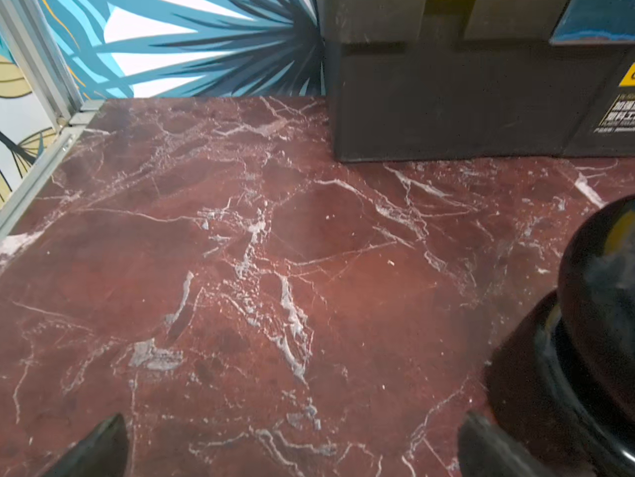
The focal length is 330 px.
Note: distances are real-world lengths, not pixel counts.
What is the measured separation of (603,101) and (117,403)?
0.39m

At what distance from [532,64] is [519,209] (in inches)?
3.90

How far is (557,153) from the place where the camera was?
31.4 centimetres

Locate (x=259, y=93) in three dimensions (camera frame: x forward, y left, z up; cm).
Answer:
(41.3, 7.4, 16.9)

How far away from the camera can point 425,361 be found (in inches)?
7.75

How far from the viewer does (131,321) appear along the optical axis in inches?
7.99

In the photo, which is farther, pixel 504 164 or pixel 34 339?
pixel 504 164

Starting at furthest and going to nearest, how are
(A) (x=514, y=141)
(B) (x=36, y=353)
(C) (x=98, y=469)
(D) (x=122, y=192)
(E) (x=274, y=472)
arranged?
(A) (x=514, y=141) > (D) (x=122, y=192) > (B) (x=36, y=353) > (E) (x=274, y=472) > (C) (x=98, y=469)

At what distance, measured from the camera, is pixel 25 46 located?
337 millimetres

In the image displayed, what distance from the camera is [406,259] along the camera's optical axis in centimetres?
24.2

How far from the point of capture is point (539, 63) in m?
0.24

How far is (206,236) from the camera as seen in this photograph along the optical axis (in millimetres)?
249

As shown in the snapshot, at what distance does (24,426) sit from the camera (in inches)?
6.44

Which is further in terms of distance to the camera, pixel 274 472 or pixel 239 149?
pixel 239 149

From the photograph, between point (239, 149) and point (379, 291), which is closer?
point (379, 291)

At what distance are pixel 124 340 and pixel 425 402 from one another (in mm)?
176

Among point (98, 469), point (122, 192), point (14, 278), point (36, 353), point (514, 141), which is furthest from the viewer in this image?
point (514, 141)

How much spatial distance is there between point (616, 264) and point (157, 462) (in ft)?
0.67

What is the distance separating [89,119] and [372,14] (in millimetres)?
317

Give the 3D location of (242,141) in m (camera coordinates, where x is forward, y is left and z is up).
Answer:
(0.327, 0.076, 0.090)

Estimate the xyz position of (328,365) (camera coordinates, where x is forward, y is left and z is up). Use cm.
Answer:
(19.2, -0.6, -6.8)

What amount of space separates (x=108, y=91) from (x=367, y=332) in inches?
16.44

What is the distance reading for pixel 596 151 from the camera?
1.023 feet
